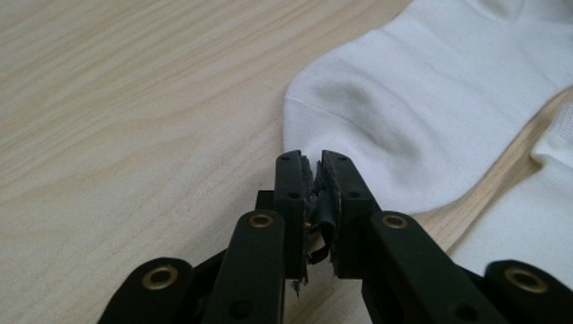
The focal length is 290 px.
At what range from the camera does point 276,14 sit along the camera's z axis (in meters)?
0.153

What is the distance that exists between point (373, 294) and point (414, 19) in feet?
0.484

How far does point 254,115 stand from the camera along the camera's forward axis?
12.7 cm

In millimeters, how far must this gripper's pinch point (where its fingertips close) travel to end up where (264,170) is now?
19

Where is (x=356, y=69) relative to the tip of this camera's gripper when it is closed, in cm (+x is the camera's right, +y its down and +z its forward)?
(2.0, -4.7, 1.2)

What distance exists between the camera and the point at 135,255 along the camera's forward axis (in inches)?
4.02

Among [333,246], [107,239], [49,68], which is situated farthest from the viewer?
[49,68]

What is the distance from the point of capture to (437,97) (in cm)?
13.6

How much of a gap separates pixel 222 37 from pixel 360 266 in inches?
4.88

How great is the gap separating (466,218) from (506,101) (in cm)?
6.5

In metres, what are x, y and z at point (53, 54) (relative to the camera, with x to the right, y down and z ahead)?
(-0.109, -0.050, 0.135)

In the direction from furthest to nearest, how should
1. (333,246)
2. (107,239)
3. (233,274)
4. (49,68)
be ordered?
(49,68) → (107,239) → (333,246) → (233,274)

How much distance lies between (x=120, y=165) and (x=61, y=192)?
0.023 metres

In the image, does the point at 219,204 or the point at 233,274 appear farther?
the point at 219,204

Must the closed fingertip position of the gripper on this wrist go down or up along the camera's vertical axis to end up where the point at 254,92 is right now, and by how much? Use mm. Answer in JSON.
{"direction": "up", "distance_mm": 39}

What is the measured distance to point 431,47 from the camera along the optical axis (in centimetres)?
14.9

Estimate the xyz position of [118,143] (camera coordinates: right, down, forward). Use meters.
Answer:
(-0.069, -0.008, 0.119)

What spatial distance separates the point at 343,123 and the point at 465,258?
0.066m

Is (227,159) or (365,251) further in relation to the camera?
(227,159)

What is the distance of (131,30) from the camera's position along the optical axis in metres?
0.144

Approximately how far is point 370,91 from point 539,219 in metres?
0.081

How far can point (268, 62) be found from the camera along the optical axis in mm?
140

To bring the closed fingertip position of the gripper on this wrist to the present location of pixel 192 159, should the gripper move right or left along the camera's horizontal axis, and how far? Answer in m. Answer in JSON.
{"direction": "left", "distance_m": 0.047}

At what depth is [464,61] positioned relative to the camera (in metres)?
0.147

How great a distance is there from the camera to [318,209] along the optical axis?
3.28 inches

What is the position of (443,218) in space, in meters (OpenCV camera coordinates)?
(0.061, 0.022, 0.113)

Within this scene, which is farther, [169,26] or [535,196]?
[169,26]
